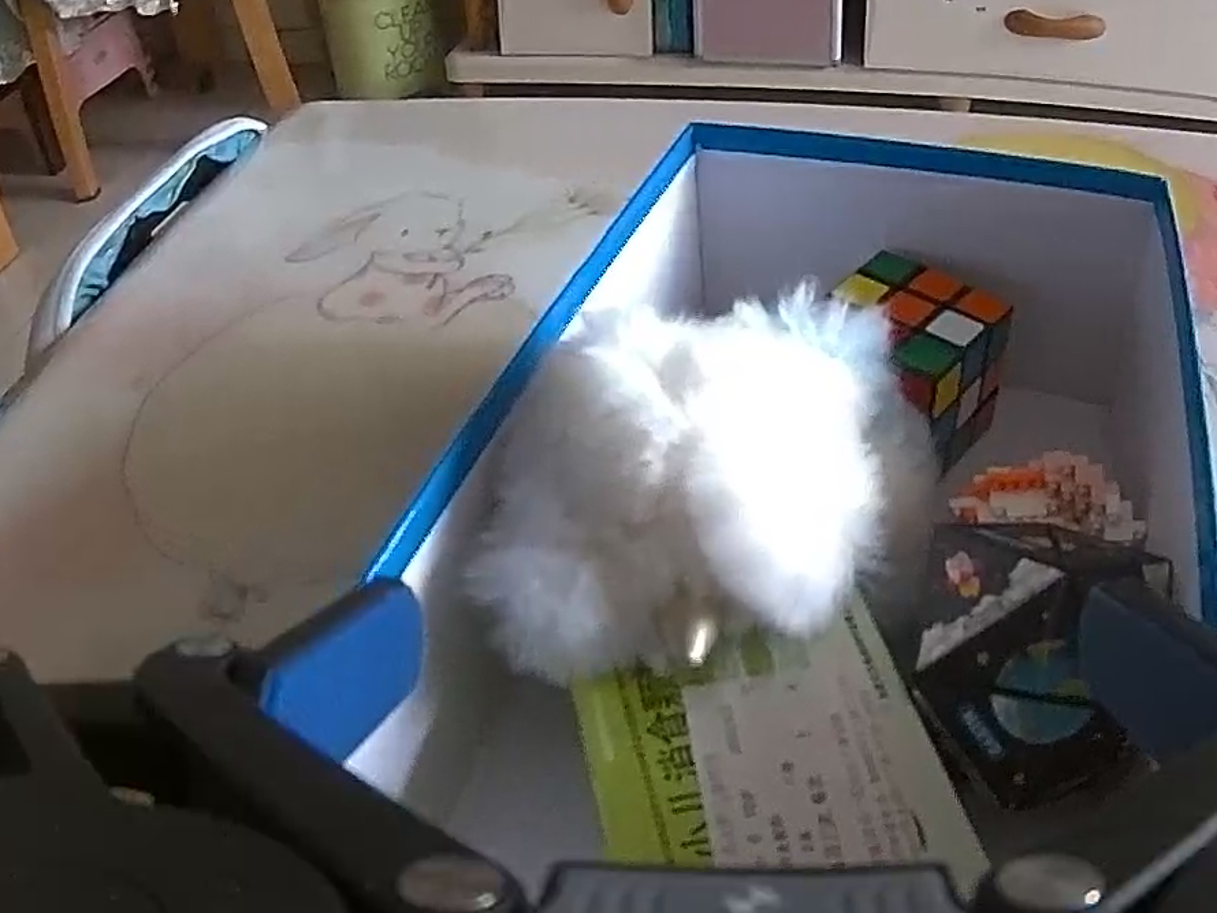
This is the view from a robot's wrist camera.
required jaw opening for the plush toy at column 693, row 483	7 centimetres
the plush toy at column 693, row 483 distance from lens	19 centimetres
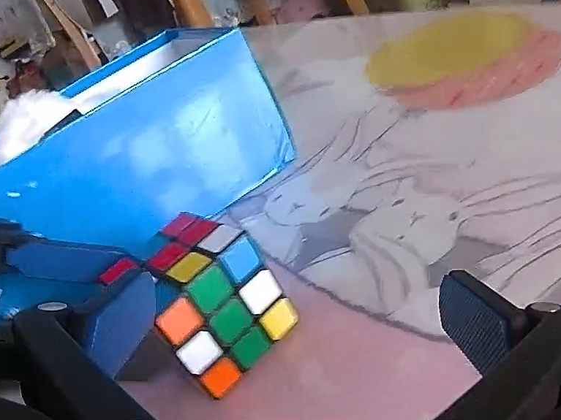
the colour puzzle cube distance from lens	20 centimetres
